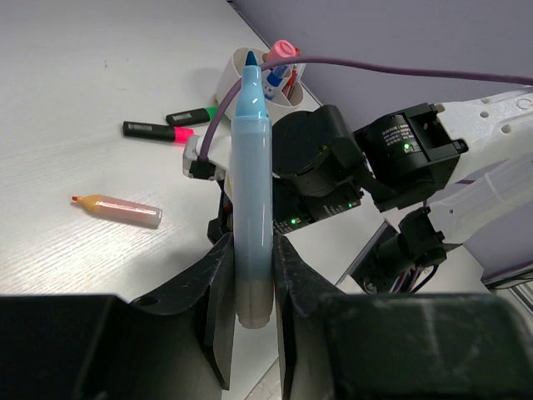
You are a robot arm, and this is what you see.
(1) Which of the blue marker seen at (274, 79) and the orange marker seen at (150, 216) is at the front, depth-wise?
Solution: the orange marker
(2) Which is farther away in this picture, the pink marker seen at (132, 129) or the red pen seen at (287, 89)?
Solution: the red pen
